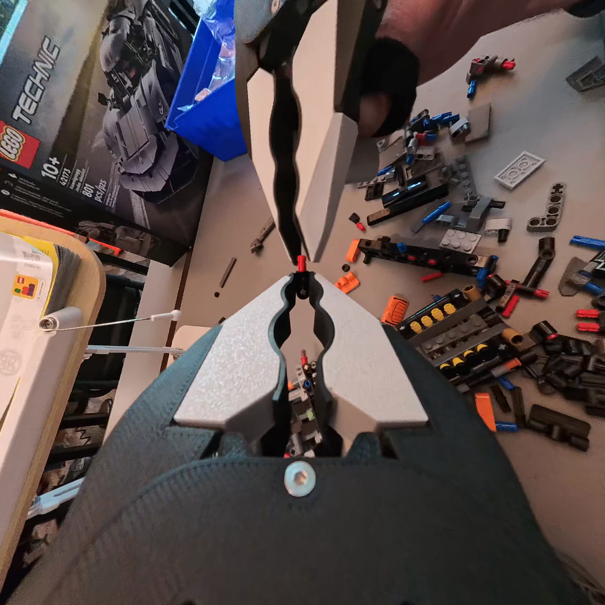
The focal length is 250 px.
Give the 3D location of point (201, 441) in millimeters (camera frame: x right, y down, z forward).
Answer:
(-23, 32, 59)

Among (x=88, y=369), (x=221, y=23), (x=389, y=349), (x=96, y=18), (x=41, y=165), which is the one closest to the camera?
(x=389, y=349)

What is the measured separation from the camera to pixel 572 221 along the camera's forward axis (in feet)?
0.539

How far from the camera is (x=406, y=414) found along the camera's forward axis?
0.065 m

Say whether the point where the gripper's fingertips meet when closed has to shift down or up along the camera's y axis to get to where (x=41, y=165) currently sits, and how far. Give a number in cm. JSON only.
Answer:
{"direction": "up", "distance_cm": 15.3}

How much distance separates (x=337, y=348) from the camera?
0.084m

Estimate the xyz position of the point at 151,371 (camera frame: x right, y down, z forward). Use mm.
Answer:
(-267, 122, 447)

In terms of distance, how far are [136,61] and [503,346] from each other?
0.598 meters

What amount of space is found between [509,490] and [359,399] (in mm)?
34

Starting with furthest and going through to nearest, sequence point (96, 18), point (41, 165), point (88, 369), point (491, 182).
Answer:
point (88, 369) > point (96, 18) > point (41, 165) > point (491, 182)

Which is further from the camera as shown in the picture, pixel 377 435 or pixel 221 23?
pixel 221 23

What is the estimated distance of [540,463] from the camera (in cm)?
14.7

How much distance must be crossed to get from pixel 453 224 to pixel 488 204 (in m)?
0.025

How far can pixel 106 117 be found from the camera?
364 mm

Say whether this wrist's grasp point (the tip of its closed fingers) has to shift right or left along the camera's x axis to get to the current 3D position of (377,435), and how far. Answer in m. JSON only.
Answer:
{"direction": "right", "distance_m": 0.018}

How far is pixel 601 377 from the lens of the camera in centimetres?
13.9

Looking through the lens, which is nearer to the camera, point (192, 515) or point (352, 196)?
point (192, 515)

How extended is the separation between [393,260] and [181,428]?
212mm

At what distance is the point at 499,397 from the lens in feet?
0.529

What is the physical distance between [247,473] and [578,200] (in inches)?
9.57

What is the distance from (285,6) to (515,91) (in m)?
0.204

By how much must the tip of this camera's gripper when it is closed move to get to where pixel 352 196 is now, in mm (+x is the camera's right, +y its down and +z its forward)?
(54, -99, 124)

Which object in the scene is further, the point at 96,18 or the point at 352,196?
the point at 96,18

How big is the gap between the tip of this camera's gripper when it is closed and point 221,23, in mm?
514

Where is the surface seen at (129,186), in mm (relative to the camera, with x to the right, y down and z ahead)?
(-264, -177, 387)

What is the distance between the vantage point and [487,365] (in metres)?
0.150

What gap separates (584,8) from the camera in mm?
152
